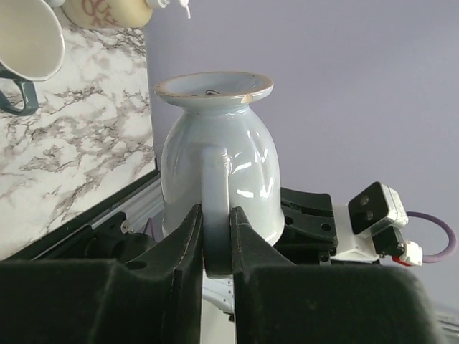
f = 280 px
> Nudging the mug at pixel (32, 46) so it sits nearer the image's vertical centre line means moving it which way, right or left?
right
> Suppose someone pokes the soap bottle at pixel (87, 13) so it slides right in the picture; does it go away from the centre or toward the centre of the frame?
toward the centre
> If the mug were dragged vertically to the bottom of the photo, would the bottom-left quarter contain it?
yes
